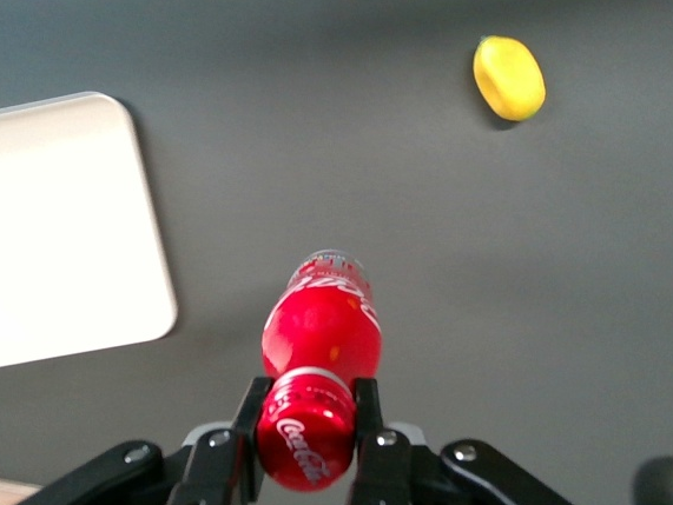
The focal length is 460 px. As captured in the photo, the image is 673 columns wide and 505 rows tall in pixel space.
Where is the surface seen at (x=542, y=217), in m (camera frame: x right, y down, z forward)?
(0.220, -0.038, 0.483)

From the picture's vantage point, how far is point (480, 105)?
0.47m

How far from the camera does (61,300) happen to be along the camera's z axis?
49.8cm

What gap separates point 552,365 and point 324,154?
342 mm

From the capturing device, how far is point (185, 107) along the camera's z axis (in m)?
0.47

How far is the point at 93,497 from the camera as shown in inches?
3.56

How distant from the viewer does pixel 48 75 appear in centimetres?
46.7

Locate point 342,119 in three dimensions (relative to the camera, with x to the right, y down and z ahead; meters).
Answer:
(0.006, -0.139, 0.471)

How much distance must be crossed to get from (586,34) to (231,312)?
18.58 inches

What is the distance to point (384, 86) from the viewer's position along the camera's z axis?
18.35 inches

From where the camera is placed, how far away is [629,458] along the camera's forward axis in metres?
0.52

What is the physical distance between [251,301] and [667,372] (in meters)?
0.47

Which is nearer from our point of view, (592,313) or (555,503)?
(555,503)

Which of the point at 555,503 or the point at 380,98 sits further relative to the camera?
the point at 380,98

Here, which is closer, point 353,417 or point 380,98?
point 353,417

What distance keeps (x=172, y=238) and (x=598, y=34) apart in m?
0.49

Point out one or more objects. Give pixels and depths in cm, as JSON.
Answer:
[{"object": "bottle", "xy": [322, 324], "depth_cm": 16.5}, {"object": "red cap", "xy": [303, 440], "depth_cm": 12.0}]

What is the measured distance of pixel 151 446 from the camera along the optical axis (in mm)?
108
